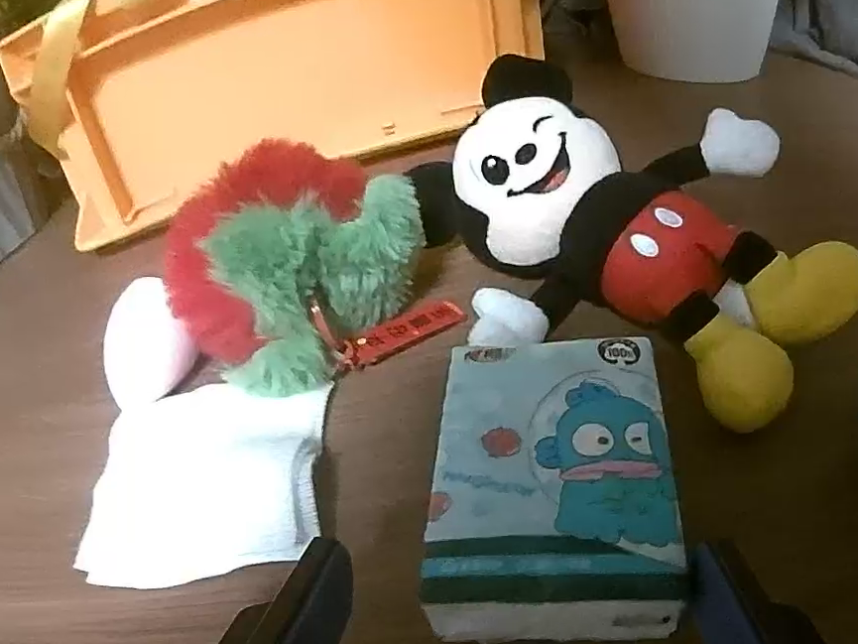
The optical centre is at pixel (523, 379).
Please state where the mouse plush is relative to the camera as three numbers (x, y, z) in cm, using axes x right, y down, z forward.
[0.5, -6.3, 18.5]
Report x, y, z in cm for the tissue pack, relative to the camera, with axes x right, y down, z forward.
[0.6, 2.7, 11.5]
